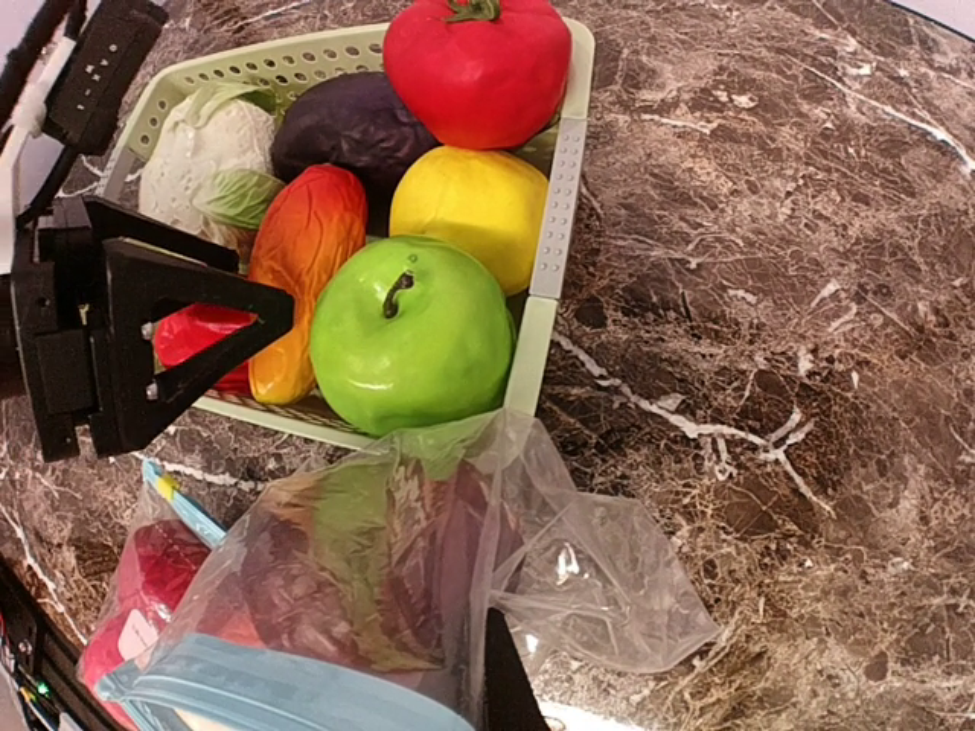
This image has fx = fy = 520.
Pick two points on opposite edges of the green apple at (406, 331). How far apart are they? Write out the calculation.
Actual size ≈ 7.0 cm
Opposite edges: (311, 351), (508, 311)
Size in the image = √((508 - 311)² + (351 - 311)²) = 201 px
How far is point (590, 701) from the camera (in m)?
0.217
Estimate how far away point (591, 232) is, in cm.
26.8
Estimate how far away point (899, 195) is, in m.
0.227
